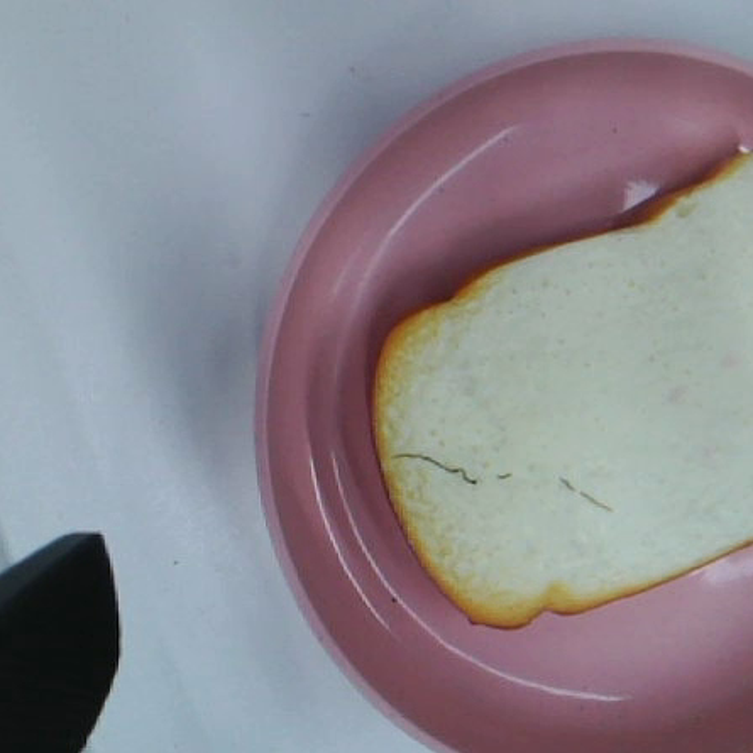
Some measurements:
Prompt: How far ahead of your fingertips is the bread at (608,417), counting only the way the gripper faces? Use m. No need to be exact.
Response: 0.11 m

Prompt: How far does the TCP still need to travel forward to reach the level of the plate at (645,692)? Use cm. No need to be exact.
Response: 11 cm

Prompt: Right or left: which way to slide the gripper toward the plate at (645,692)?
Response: right

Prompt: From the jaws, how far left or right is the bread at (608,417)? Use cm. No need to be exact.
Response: right: 5 cm

